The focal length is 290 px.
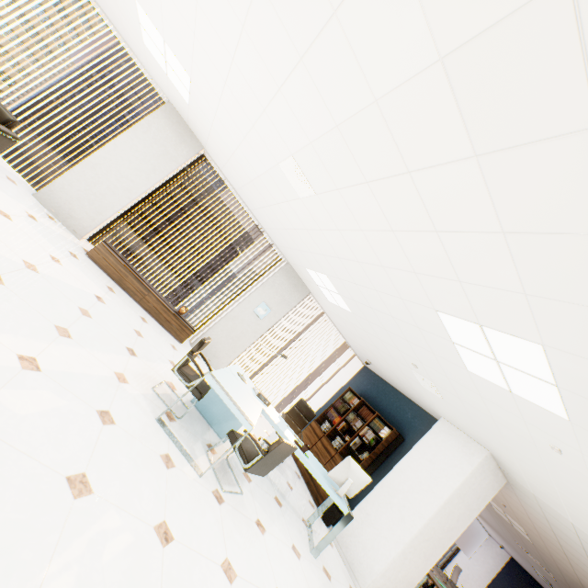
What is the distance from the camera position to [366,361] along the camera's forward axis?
303 inches

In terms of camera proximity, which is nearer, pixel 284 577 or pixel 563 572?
pixel 284 577

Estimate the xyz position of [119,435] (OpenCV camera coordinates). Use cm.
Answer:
(-153, 124, 258)

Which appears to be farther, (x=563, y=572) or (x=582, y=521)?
(x=563, y=572)

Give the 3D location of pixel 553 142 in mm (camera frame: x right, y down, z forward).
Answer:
(1104, -643, 1251)

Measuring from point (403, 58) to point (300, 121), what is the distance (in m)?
1.27

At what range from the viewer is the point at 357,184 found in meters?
2.60

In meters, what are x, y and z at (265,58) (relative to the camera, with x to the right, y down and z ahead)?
(-0.23, -1.93, 2.40)

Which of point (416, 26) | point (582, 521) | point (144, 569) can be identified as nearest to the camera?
point (416, 26)

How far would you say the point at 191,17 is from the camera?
9.48 feet

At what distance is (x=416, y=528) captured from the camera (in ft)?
15.3

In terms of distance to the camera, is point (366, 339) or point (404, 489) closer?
point (404, 489)

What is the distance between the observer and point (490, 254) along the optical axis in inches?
76.7

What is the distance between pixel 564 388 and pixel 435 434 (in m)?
3.89

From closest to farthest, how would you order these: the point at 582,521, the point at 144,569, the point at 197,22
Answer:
the point at 144,569, the point at 197,22, the point at 582,521

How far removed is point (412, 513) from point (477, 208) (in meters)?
5.23

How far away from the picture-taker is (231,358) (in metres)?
7.15

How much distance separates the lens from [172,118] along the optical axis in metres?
5.70

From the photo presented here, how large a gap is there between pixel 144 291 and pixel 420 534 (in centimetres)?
632

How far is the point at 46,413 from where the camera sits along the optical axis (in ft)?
6.91

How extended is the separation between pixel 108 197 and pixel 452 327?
20.2 feet

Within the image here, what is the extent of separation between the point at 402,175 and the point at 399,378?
5.25 metres

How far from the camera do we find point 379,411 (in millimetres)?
7164
